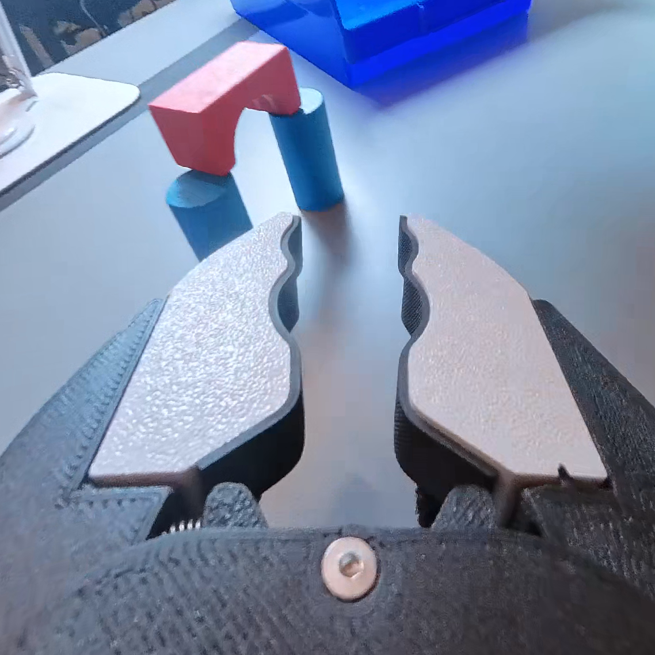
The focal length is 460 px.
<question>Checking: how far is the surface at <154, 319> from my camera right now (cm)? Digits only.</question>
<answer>9.2</answer>
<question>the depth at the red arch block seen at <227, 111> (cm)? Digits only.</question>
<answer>17.6</answer>
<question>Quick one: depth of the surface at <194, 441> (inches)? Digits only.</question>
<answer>2.8</answer>
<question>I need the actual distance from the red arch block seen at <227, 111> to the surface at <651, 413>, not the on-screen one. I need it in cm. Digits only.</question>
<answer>17.0</answer>
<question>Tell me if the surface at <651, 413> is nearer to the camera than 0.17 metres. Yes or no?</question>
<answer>yes</answer>
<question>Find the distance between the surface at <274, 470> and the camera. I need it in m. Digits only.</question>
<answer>0.079</answer>
